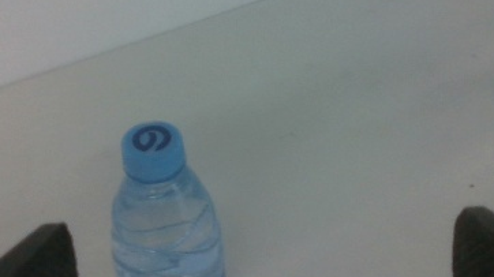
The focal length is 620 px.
[request] If we only count the gripper's forward direction, how far is the blue cap near (152, 146) from the fingertips? Tell me briefly.
[reply] Something like 18.4 cm.
[request] Is the bottle near (167, 250) positioned to the left or right of the gripper in this frame? Tell me briefly.
[reply] Left!
[request] how far ahead of the gripper tips is the bottle near (167, 250) along its axis
Tell me briefly.
[reply] About 17.5 cm, forward only.
[request] can u tell if the blue cap near (152, 146) is left or right of gripper
Tell me briefly.
[reply] Left!
